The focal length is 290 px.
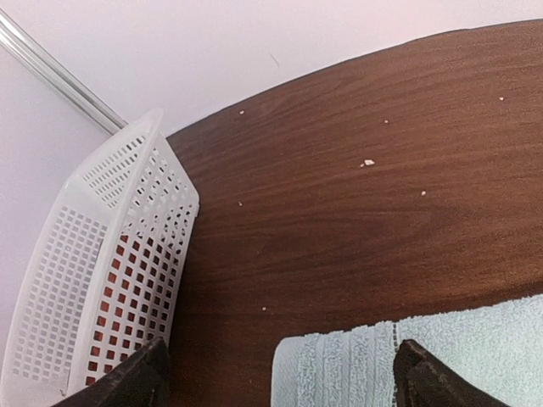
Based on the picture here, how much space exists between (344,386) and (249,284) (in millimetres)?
111

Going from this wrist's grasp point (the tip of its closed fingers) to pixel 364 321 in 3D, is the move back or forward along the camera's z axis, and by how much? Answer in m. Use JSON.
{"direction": "forward", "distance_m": 0.072}

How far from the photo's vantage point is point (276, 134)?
1.004 feet

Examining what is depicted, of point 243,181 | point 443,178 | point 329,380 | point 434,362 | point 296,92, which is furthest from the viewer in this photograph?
point 296,92

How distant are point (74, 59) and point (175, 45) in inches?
7.57

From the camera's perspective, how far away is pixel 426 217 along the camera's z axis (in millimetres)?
177

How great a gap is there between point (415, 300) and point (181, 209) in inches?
8.61

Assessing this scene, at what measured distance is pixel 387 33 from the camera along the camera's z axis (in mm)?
278

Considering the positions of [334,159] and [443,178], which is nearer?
[443,178]

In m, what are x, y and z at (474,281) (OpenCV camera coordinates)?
(0.117, 0.042, 0.140)

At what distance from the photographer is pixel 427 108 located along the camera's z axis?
0.220 metres

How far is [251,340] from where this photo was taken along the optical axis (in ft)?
0.648

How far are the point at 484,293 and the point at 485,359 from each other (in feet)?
0.127

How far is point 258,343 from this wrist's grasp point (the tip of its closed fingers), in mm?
110

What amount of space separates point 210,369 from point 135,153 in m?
0.237

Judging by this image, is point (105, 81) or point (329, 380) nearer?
point (329, 380)

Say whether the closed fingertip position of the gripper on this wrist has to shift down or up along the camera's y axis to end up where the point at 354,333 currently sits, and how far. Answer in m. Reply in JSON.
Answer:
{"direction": "down", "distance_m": 0.022}

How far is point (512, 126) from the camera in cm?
16.7

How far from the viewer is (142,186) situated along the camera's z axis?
8.36 inches

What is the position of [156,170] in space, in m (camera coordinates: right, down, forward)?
(-0.107, -0.037, 0.232)

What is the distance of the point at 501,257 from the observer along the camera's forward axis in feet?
0.449

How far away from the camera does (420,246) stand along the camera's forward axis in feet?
0.558

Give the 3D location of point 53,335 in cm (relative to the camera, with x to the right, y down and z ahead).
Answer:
(-29.9, 16.2, 27.2)

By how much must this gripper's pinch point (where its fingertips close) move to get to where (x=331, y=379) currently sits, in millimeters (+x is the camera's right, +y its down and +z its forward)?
(31, 48, 58)

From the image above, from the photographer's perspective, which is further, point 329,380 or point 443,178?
point 443,178

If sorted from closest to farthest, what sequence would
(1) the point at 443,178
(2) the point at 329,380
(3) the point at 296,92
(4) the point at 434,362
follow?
(4) the point at 434,362 → (2) the point at 329,380 → (1) the point at 443,178 → (3) the point at 296,92

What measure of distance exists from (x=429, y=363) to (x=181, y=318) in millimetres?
224
